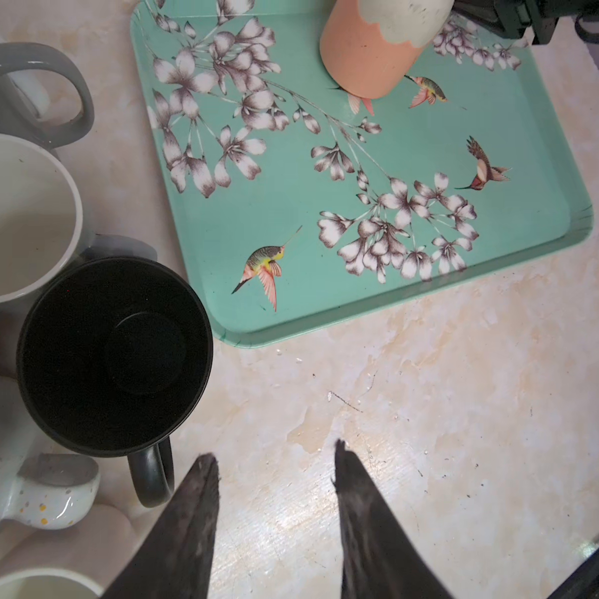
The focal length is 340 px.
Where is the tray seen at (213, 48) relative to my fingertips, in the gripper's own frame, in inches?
Move 2.2 inches to the left, 5.3 inches up and 12.4 inches forward.
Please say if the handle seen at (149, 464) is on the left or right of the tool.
I'm going with left.
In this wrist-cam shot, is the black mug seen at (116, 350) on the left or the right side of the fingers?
Left, I think.
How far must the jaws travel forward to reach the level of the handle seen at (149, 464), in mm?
The handle seen at (149, 464): 48 millimetres.
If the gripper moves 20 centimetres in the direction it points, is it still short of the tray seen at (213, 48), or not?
yep
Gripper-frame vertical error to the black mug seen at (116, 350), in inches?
Move the gripper 2.6 inches down.
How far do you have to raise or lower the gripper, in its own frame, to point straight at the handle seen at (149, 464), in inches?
It's 2.3 inches down.
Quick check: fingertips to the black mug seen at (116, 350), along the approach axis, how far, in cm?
14.3 centimetres in the pointing direction.
